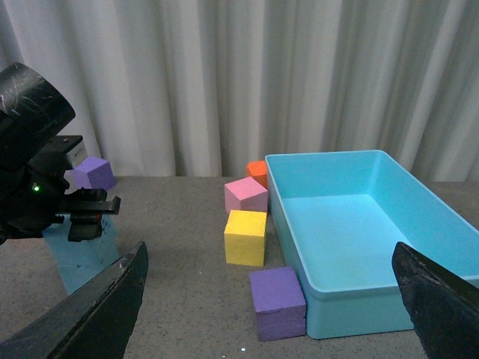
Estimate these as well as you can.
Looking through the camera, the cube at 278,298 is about 342 millimetres away.
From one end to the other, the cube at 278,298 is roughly 81 millimetres.
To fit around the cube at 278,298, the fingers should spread 57 millimetres.
